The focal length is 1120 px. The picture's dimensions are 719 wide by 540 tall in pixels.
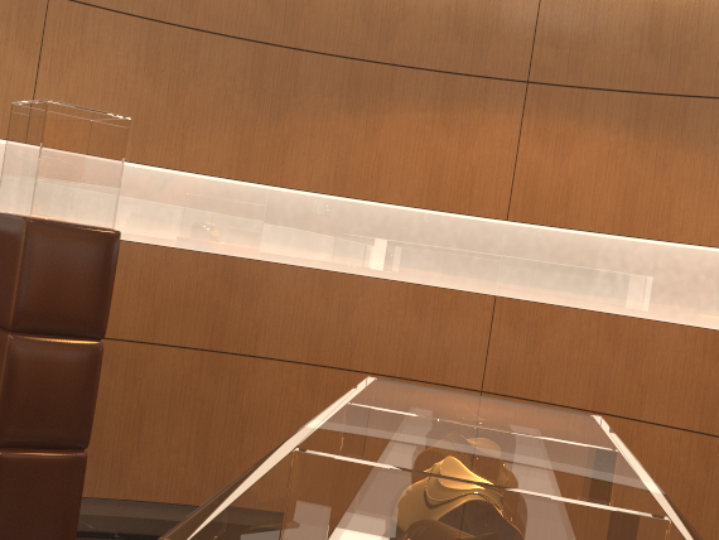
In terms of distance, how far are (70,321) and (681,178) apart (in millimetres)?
3144

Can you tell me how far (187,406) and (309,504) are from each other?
465 centimetres

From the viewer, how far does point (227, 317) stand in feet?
19.5

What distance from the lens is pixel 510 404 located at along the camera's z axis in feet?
9.32

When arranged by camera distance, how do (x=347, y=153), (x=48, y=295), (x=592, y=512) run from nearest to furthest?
(x=592, y=512), (x=48, y=295), (x=347, y=153)

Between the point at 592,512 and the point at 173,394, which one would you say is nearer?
the point at 592,512

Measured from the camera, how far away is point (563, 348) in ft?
19.6

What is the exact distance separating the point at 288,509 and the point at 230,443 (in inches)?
187

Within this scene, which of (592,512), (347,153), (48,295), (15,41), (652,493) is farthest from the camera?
(347,153)

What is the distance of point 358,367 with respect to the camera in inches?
239

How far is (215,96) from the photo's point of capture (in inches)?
230

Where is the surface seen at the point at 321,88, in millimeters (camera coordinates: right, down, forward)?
(-208, -974, 6004)

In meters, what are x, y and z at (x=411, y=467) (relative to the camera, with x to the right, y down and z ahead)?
(0.08, 0.30, 1.71)

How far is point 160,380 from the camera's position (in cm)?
584

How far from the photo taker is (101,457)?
5.74 m

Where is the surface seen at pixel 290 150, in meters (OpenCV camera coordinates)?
(-0.37, -0.64, 5.98)

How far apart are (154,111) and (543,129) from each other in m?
2.05

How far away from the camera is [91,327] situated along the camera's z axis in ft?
15.7

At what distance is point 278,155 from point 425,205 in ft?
2.75

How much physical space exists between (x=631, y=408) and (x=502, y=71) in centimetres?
188

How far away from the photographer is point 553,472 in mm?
1883

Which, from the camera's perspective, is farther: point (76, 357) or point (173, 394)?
point (173, 394)
